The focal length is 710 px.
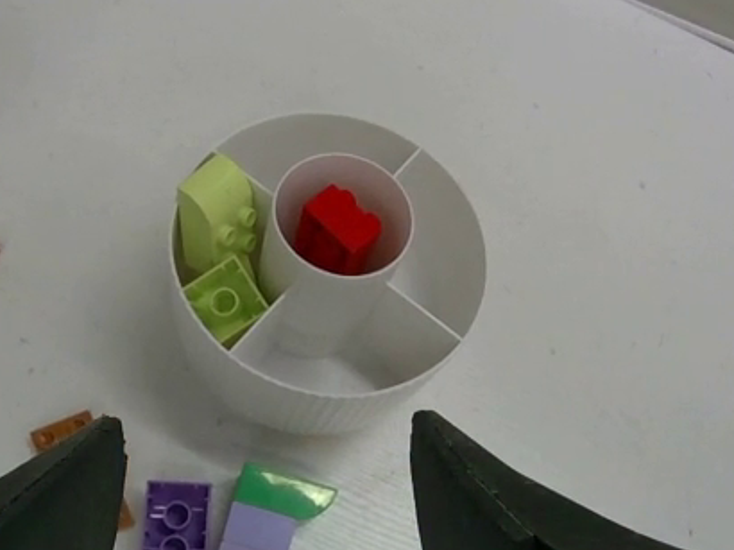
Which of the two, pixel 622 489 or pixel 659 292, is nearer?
pixel 622 489

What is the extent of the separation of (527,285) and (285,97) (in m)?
0.20

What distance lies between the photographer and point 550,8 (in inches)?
22.94

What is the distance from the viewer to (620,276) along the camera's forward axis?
47.5cm

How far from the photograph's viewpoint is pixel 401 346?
0.34 metres

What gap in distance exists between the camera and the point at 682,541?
399 millimetres

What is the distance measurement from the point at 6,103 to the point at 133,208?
110 millimetres

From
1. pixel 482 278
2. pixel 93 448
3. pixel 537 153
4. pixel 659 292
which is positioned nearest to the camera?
pixel 93 448

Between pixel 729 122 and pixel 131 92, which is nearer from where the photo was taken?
pixel 131 92

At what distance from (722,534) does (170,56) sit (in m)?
0.45

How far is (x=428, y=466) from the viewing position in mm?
127

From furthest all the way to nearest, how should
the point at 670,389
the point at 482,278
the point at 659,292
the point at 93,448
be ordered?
the point at 659,292
the point at 670,389
the point at 482,278
the point at 93,448

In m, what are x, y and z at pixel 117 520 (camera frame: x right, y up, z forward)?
(-0.049, -0.049, 0.133)

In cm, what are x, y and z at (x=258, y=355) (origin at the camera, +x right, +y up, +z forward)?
(-5.1, -3.8, 32.5)

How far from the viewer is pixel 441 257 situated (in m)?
0.37

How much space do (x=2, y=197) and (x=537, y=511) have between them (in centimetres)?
39.5

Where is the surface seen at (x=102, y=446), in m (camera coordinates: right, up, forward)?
(-0.049, -0.032, 0.125)

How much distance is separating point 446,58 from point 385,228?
0.830ft

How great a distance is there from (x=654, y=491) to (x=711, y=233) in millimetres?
194

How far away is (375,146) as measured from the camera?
368 millimetres

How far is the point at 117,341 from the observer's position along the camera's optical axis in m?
0.38

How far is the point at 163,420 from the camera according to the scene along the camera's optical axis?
361mm

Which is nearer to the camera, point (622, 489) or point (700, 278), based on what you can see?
point (622, 489)
